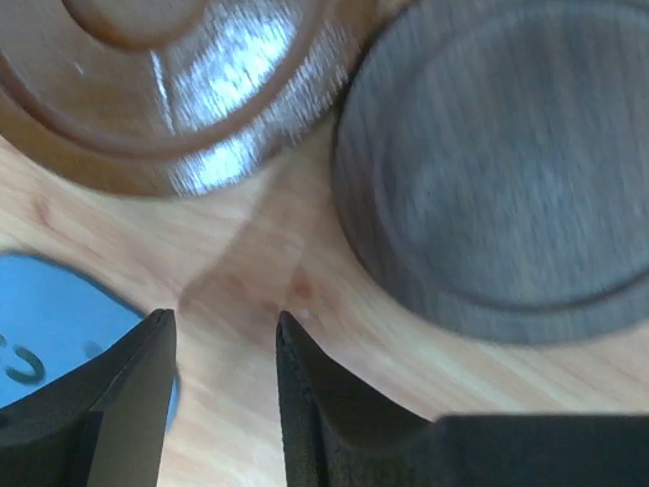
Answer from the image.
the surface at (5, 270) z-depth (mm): 153
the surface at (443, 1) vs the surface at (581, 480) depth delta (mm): 87
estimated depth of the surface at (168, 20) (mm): 121
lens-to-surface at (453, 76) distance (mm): 124
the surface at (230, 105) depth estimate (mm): 124
